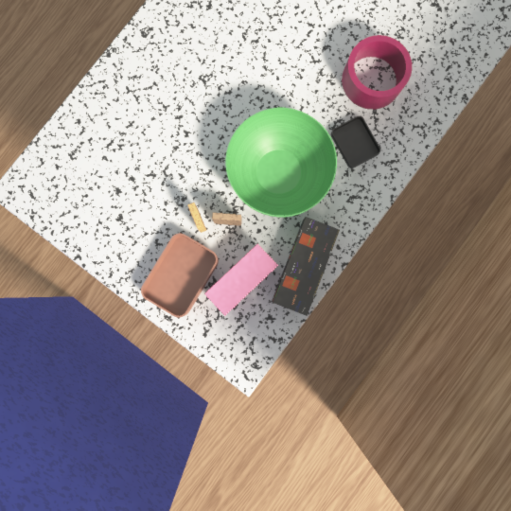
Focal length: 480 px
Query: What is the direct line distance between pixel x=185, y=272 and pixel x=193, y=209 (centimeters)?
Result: Approximately 10.3 centimeters.
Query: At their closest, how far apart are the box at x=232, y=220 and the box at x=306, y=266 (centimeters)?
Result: Approximately 8.4 centimeters.
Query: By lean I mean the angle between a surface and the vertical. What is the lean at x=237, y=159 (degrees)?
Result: Approximately 38°.
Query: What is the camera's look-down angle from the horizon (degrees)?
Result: Approximately 85°.
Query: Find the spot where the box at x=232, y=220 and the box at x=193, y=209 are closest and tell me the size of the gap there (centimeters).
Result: Approximately 1.5 centimeters.
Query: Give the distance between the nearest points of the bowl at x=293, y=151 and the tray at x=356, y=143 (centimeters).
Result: Approximately 3.6 centimeters.
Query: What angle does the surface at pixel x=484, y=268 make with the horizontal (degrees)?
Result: Approximately 90°.
